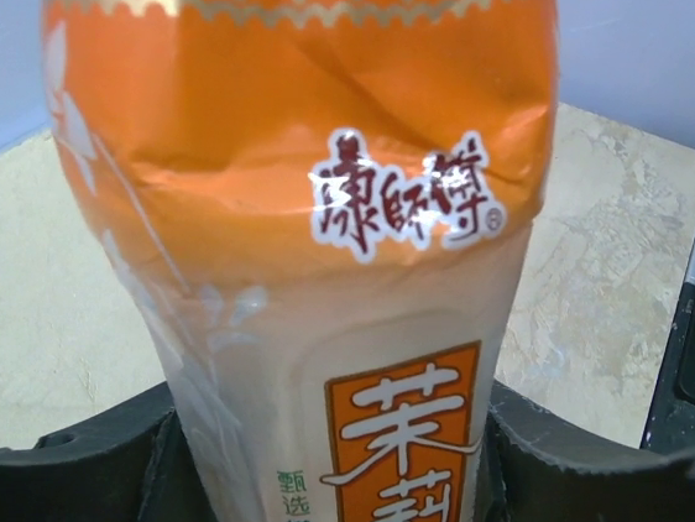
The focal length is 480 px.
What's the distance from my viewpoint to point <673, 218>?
0.503 m
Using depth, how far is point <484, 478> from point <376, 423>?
0.026 m
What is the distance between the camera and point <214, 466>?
0.075 m
